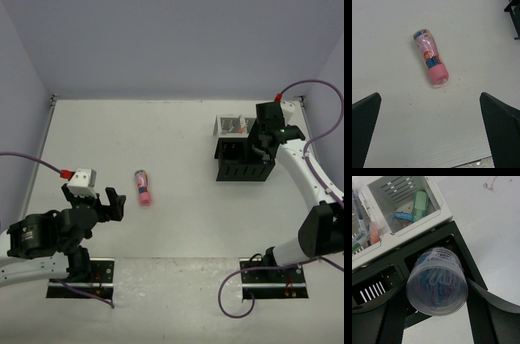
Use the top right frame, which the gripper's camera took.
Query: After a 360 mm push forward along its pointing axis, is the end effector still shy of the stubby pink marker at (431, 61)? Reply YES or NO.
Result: NO
